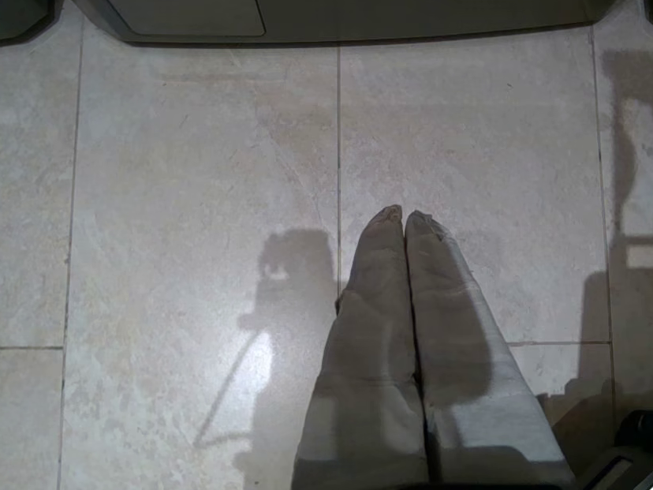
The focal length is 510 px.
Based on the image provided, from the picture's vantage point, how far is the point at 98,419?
63.4cm

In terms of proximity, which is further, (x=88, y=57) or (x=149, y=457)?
(x=88, y=57)

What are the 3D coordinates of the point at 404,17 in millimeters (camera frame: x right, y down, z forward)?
(91, -264, 606)

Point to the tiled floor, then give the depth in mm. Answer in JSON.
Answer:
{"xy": [166, 210], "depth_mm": 659}

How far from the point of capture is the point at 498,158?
647 mm

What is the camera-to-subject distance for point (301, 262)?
643mm

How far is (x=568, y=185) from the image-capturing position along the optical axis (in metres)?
0.638

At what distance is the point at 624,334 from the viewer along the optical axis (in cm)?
60.9

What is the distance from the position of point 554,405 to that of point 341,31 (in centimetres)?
51.9

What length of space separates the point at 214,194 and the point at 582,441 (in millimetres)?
540

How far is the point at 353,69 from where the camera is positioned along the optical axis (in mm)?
671

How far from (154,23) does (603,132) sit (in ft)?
1.847

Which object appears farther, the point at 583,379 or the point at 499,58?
the point at 499,58

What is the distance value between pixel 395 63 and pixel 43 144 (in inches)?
18.02

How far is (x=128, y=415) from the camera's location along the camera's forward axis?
0.632 m

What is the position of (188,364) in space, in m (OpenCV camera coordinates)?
(-0.167, 0.144, 0.635)

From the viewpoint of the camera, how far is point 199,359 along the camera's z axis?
0.635 m
